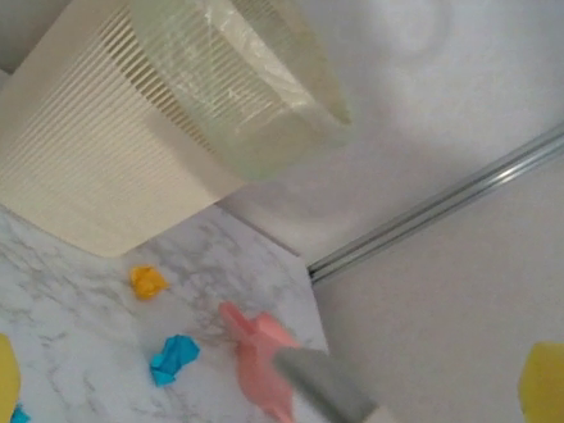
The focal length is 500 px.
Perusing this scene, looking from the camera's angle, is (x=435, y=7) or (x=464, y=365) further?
(x=464, y=365)

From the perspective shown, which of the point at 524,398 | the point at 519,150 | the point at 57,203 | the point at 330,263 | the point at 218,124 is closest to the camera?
the point at 524,398

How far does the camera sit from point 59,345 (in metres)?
0.451

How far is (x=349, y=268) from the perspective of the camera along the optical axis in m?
1.047

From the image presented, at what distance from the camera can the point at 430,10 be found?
63.6cm

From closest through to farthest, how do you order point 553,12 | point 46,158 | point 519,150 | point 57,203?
point 46,158
point 57,203
point 553,12
point 519,150

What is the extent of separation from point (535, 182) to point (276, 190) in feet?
1.497

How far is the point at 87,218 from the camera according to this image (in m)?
0.489

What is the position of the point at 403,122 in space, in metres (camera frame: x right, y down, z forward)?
(0.188, -0.139, 0.787)

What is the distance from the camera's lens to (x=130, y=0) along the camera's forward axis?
0.356 meters

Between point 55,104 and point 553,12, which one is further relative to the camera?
point 553,12

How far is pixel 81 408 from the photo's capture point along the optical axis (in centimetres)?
43.6

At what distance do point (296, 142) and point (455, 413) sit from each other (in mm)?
594

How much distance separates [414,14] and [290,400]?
547mm

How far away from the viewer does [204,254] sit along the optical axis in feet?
2.391

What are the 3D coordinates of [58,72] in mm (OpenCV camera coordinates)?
(-185, -115, 406)

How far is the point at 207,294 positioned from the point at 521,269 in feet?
1.721

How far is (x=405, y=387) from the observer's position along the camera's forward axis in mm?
873

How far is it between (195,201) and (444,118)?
475 mm

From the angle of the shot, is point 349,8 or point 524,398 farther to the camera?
point 349,8

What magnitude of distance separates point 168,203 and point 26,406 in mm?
212

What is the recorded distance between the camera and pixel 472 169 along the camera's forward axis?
3.035 ft

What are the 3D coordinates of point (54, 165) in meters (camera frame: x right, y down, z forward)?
(-0.203, -0.041, 0.440)
